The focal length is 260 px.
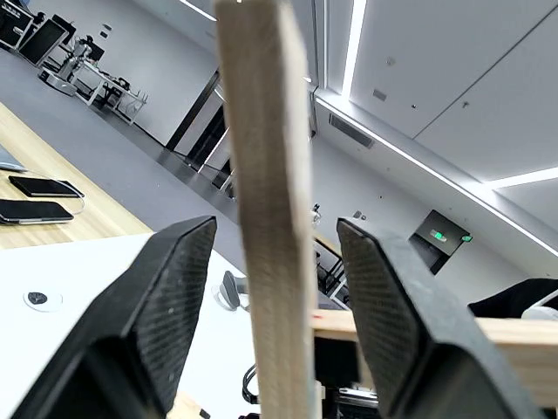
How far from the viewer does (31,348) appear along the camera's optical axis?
35.1 centimetres

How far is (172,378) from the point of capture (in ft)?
0.221

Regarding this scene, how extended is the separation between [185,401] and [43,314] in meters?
0.258

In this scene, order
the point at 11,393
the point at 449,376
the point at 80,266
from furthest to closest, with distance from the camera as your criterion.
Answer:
the point at 80,266, the point at 11,393, the point at 449,376

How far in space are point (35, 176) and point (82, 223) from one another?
0.216 metres

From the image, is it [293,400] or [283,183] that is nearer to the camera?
[283,183]

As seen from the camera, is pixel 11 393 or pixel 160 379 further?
pixel 11 393

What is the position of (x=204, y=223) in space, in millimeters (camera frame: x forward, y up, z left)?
(90, -2, 25)

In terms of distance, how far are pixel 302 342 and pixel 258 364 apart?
0.018 meters

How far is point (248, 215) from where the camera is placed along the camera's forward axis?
0.078 metres

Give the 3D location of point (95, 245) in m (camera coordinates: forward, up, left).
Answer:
(0.625, -0.070, 0.429)

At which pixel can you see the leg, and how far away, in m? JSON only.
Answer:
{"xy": [266, 219], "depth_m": 0.077}

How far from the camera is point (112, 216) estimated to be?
31.50 inches

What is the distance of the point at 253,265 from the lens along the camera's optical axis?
8.1cm

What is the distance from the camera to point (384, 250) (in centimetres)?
6.7

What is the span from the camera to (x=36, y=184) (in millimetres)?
678

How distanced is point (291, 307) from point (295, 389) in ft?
0.110

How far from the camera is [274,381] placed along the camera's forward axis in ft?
0.300
